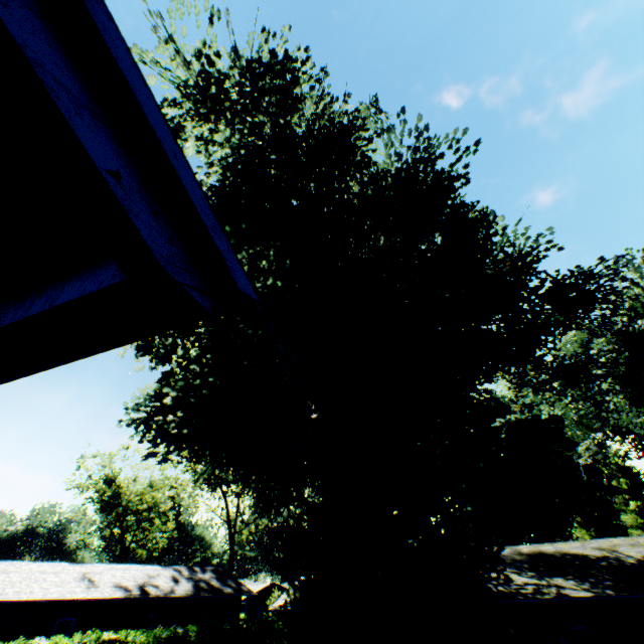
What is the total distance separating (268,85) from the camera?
12.1 m

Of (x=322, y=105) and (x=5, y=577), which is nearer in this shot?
(x=322, y=105)

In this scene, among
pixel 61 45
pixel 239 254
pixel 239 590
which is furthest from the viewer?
pixel 239 590

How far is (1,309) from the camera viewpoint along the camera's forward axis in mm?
991

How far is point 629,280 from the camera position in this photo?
82.3ft

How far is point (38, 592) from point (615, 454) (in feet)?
289

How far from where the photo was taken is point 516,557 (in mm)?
17141

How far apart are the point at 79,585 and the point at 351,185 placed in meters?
31.7

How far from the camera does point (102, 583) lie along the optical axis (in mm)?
22609

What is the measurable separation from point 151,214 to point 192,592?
108ft

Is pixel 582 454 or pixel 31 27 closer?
pixel 31 27

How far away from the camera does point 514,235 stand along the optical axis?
20.3 meters

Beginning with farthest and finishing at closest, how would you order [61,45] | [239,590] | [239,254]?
1. [239,590]
2. [239,254]
3. [61,45]

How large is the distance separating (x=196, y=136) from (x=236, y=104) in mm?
2185

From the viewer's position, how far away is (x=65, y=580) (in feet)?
71.7

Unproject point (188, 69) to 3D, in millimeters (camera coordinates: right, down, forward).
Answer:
(-4626, -8745, 11172)

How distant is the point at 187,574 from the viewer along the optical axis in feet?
91.7

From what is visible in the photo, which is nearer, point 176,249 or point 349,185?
point 176,249

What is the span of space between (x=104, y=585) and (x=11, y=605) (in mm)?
4956

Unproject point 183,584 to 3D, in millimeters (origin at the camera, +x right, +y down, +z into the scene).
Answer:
(-11004, 20848, 25609)

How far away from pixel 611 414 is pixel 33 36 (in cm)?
3556

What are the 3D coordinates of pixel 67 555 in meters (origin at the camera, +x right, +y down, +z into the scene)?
(-54.00, 49.72, 68.44)

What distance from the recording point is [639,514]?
56.7 metres
